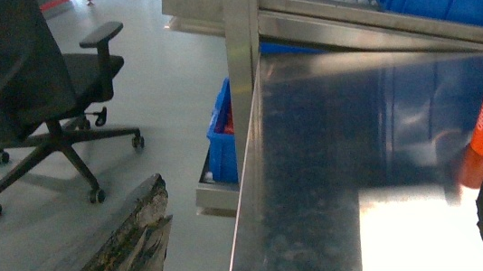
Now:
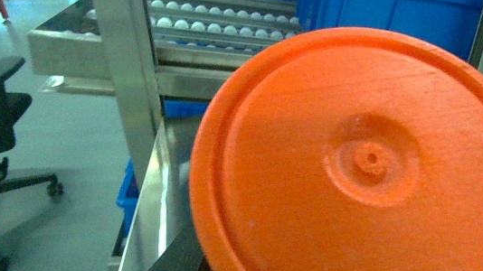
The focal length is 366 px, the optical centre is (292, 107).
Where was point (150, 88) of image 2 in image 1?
[252, 28]
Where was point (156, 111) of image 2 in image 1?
[255, 48]
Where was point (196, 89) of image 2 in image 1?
[290, 31]
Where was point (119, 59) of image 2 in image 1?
[232, 0]
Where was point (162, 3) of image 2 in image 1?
out of view
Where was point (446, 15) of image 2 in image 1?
out of view
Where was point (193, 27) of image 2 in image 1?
out of view
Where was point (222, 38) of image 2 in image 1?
out of view
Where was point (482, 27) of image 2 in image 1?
out of view
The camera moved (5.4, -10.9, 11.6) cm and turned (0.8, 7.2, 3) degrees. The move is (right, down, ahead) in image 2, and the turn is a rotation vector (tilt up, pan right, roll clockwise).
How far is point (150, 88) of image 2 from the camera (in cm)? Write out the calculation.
In image 1: (252, 28)
Lens distortion: small
With the camera's turn undone = (252, 28) rotated by (-0.8, -7.2, -3) degrees = (201, 35)
Parallax in y = 35 − 88 = -53 px
Pixels from centre = 35 − 107 = -72 px
Depth = (focal length × move down − pixels from centre × move ahead) / parallax = (366 × (-10.9) − (-72) × 11.6) / (-53) = (-3989.4 − (-835.2)) / (-53) = -3154.2 / (-53) = 59.5 cm
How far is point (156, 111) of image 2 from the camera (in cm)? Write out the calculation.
In image 1: (255, 48)
Lens distortion: small
With the camera's turn undone = (255, 48) rotated by (-0.8, -7.2, -3) degrees = (205, 55)
Parallax in y = 55 − 111 = -56 px
Pixels from centre = 55 − 107 = -52 px
Depth = (focal length × move down − pixels from centre × move ahead) / parallax = (366 × (-10.9) − (-52) × 11.6) / (-56) = (-3989.4 − (-603.2)) / (-56) = -3386.2 / (-56) = 60.5 cm
